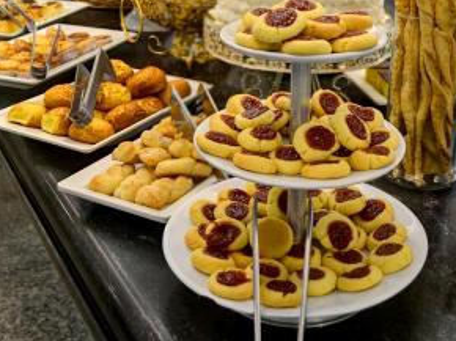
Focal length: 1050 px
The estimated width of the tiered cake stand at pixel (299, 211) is 247 mm.
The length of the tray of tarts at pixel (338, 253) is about 281 mm.
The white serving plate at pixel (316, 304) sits 1057 mm from the camera.
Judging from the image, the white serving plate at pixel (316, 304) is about 261 mm long.
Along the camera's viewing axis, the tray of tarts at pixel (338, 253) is 1106 mm out.
